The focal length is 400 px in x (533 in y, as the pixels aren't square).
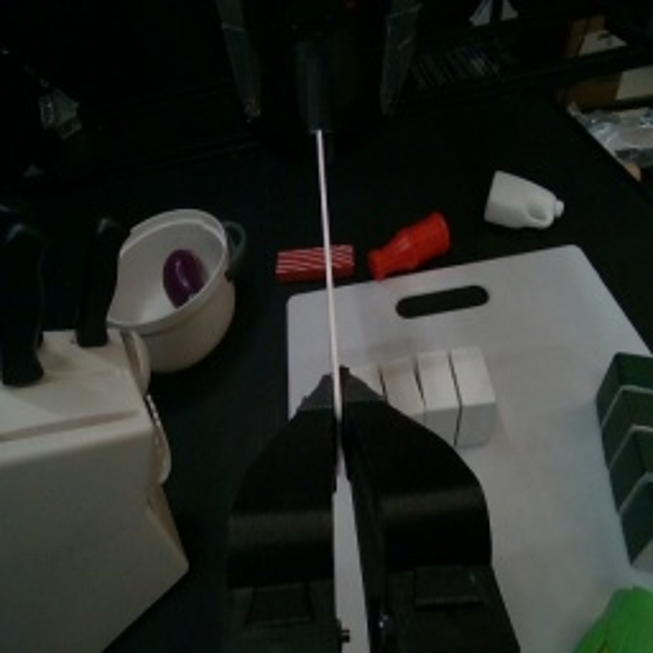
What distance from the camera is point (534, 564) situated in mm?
257

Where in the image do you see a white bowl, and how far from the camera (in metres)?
(174,269), 0.384 metres

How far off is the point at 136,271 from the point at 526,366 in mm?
382

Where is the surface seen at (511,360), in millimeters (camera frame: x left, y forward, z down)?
(-159, 346, 21)

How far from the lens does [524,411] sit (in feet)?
1.043

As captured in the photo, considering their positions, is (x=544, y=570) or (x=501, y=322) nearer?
(x=544, y=570)

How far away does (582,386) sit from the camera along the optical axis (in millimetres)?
324

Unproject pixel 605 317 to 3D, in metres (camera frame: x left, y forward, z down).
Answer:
(-0.252, 0.359, -0.008)

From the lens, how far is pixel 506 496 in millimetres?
283

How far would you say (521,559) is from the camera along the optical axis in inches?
10.19

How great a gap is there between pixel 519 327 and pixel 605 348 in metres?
0.070

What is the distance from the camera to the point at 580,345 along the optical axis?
1.135ft

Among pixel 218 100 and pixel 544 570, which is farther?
pixel 218 100

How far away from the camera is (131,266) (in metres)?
0.411

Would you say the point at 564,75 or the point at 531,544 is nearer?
the point at 531,544

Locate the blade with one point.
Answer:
(327, 243)

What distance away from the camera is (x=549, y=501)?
0.277 m

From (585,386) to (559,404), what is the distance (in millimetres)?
27
